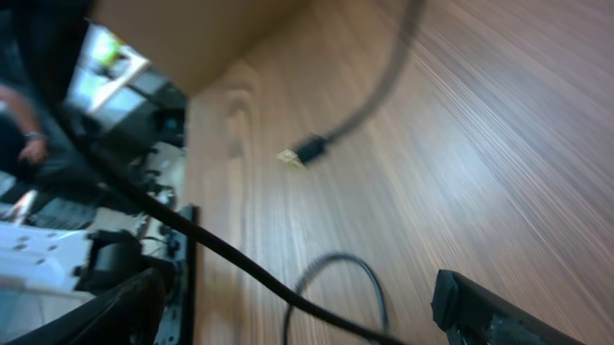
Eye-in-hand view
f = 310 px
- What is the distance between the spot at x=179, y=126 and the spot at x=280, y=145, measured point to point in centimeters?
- 176.0 cm
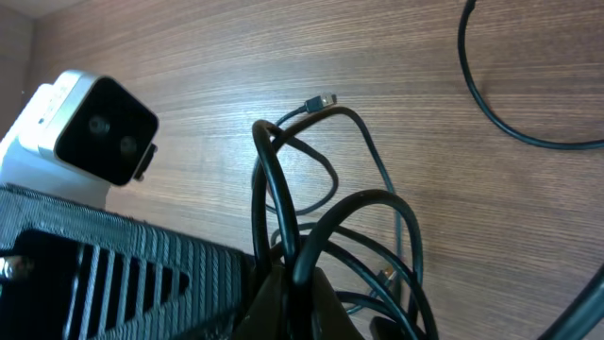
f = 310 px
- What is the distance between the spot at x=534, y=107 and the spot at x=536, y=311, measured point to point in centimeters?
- 17.0 cm
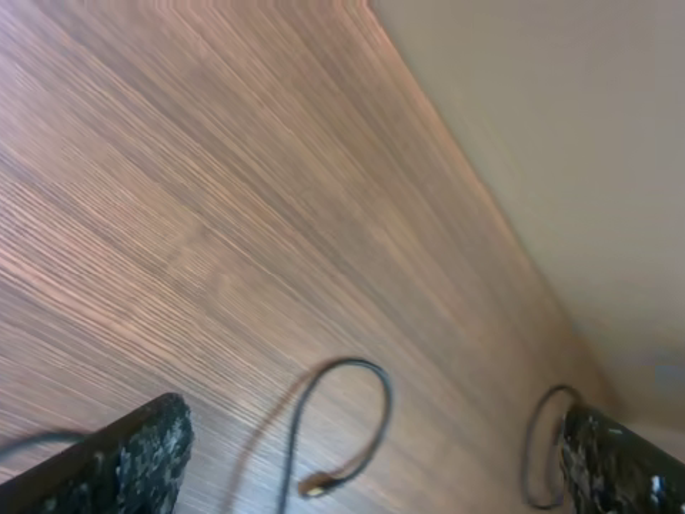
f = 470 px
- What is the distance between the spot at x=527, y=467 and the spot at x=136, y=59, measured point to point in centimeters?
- 67.8 cm
